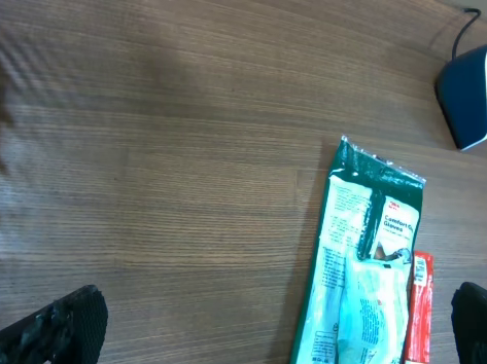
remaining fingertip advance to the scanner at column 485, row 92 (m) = 0.333
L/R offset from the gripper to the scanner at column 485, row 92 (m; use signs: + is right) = +0.243
